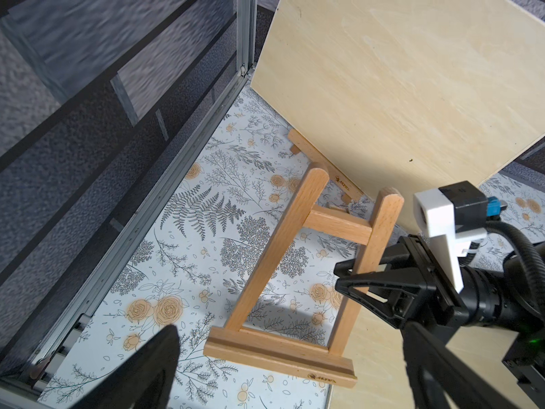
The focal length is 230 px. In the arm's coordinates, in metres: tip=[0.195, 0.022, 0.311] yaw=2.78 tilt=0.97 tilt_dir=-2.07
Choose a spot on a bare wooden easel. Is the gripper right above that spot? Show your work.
Bare wooden easel: pixel (238, 344)
Where the gripper would land: (254, 333)
Error right in the picture ≈ -0.018 m
Error up in the picture ≈ -0.011 m
Picture right, in the arm's axes = (cos(yaw), sin(yaw)) = (cos(2.78), sin(2.78)) = (-0.935, 0.354)
Picture up, in the arm's axes = (-sin(yaw), cos(yaw)) = (-0.354, -0.935)
Move = error right · picture right + error up · picture up = -0.018 · (-0.935, 0.354) + (-0.011) · (-0.354, -0.935) = (0.021, 0.004) m
New position = tip + move = (0.195, 0.022) + (0.021, 0.004) = (0.216, 0.026) m
Length of the move = √(0.021² + 0.004²) = 0.021 m
Lined up (within 0.02 m)? 0.021 ≥ 0.02, so no
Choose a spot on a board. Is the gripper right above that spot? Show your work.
Board: pixel (420, 90)
Where the gripper would land: (254, 333)
Error right in the picture ≈ 0.219 m
Error up in the picture ≈ 0.301 m
Picture right, in the arm's axes = (cos(yaw), sin(yaw)) = (cos(2.78), sin(2.78)) = (-0.935, 0.354)
Picture up, in the arm's axes = (-sin(yaw), cos(yaw)) = (-0.354, -0.935)
Move = error right · picture right + error up · picture up = 0.219 · (-0.935, 0.354) + 0.301 · (-0.354, -0.935) = (-0.311, -0.204) m
New position = tip + move = (0.195, 0.022) + (-0.311, -0.204) = (-0.116, -0.182) m
Length of the move = √((-0.311)² + (-0.204)²) = 0.372 m
Lined up (within 0.02 m)? 0.372 ≥ 0.02, so no
